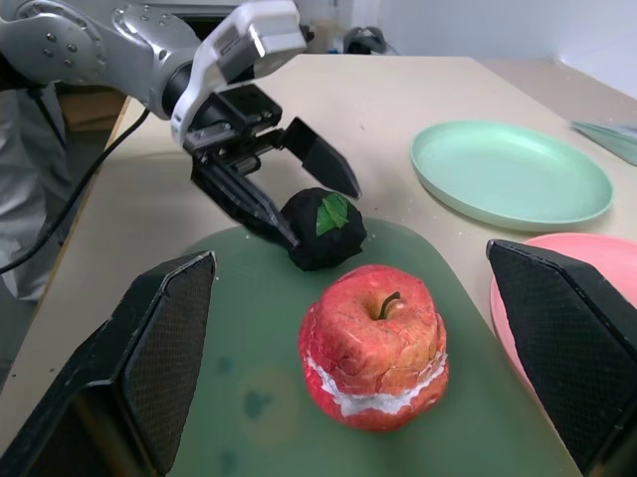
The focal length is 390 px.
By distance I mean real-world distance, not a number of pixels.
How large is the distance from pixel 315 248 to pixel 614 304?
195mm

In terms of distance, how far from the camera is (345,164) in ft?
0.934

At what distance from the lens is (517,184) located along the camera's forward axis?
0.404 m

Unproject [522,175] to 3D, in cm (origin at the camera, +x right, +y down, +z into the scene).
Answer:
(22.2, -6.6, 41.7)

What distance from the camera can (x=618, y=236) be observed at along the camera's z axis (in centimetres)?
34.3

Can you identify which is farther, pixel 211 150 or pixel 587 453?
pixel 211 150

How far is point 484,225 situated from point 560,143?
177mm

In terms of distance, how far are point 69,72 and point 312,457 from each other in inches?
10.71

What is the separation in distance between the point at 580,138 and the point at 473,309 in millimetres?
363

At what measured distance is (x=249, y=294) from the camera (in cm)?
26.8

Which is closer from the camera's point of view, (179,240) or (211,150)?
(211,150)

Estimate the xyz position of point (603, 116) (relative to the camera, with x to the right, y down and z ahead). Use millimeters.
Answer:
(411, -170, 552)

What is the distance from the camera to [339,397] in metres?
0.180

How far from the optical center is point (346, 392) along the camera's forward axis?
178 millimetres

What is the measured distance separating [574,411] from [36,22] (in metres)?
0.304

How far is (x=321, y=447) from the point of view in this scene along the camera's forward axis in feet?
0.651

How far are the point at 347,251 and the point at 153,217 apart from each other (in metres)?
0.175

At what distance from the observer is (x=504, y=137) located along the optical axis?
0.465 meters

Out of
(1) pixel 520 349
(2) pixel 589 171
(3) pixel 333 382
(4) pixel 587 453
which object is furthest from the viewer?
(2) pixel 589 171

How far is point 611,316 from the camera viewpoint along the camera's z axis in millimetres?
63

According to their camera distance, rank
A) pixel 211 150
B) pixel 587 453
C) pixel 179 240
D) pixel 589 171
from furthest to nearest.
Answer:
pixel 589 171
pixel 179 240
pixel 211 150
pixel 587 453

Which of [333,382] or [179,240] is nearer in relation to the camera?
[333,382]

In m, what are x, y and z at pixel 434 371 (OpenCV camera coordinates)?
(0.058, 0.064, 0.187)
